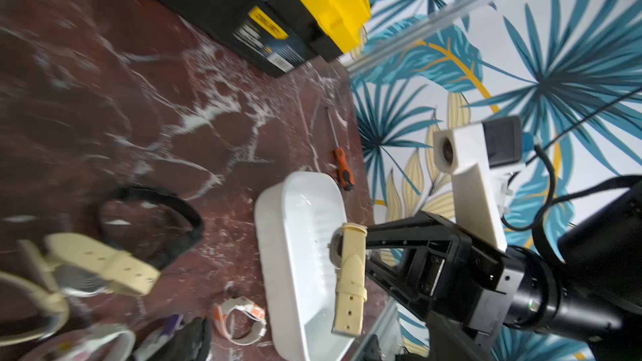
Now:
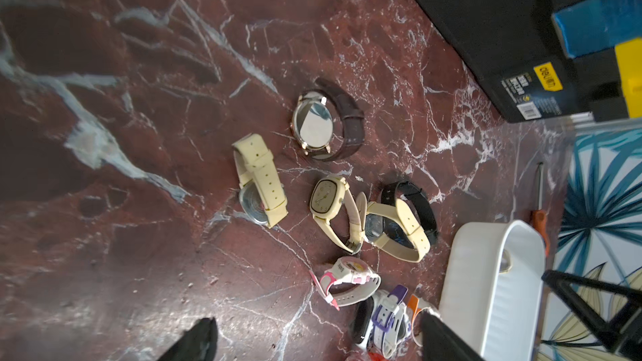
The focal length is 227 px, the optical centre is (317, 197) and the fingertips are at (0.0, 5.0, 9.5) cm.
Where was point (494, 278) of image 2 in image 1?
[288, 244]
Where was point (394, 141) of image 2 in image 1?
[87, 140]
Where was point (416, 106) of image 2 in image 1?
[114, 82]
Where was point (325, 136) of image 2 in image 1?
out of view
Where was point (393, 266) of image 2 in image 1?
[171, 291]
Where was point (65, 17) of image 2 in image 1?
out of view
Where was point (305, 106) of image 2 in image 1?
out of view
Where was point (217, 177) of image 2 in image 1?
out of view
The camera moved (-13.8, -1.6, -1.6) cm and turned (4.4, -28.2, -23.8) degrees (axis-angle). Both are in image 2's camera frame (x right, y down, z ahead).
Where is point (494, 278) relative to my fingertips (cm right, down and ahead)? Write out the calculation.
In image 1: (288, 244)
Lens distortion: small
With the camera's turn undone = (288, 244) rotated by (-4.4, 28.2, 23.8) degrees = (379, 272)
Disparity in x = 379 - 494 = -115 px
Pixels from centre = 379 - 317 = 62 px
Depth = (focal length * move right - pixels from centre * move ahead) / disparity = (227 * (-13.8) - 62 * (-1.6)) / (-115) = (-3132.6 - (-99.2)) / (-115) = -3033.4 / (-115) = 26.4 cm
Right of the camera ~ 20.7 cm
Down from the camera ~ 8.9 cm
From the fingertips = (right, down, depth) - fingertips = (20.7, 8.9, 26.4) - (0.0, 5.0, 9.5) = (20.7, 3.9, 16.9) cm
Between the fingers? no
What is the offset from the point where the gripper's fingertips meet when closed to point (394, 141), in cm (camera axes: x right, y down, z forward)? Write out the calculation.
In image 1: (87, 140)
Lens distortion: small
With the camera's turn undone = (87, 140) rotated by (-4.4, 28.2, 23.8) degrees = (272, 124)
Disparity in x = 272 - 394 = -122 px
Pixels from centre = 272 - 317 = -45 px
Depth = (focal length * move right - pixels from centre * move ahead) / disparity = (227 * (-13.8) - (-45) * (-1.6)) / (-122) = (-3132.6 - 72) / (-122) = -3204.6 / (-122) = 26.3 cm
Right of the camera ~ 8.8 cm
Down from the camera ~ -6.0 cm
From the fingertips = (right, down, depth) - fingertips = (8.8, -6.0, 26.3) - (0.0, 5.0, 9.5) = (8.8, -11.0, 16.8) cm
Between the fingers? no
